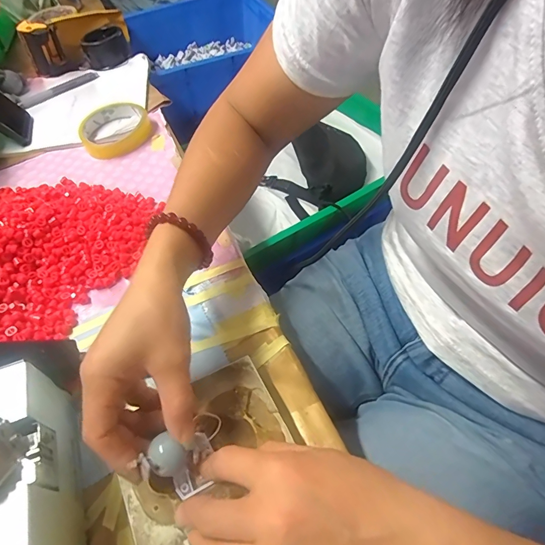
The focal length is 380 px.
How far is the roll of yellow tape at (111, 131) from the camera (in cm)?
53.2
